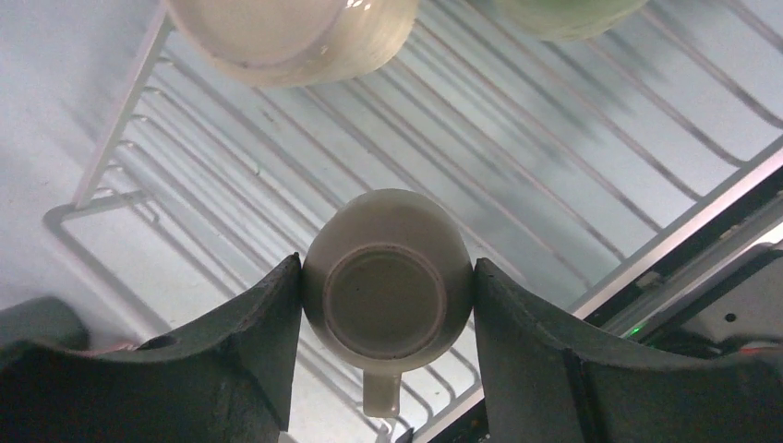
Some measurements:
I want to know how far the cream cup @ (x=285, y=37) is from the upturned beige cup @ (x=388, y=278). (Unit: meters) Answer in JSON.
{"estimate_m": 0.10}
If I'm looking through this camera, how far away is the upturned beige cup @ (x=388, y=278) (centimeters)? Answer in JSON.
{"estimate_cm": 12}
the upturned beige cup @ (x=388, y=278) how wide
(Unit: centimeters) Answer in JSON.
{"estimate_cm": 6}
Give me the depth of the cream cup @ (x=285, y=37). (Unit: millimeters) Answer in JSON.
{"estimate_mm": 154}
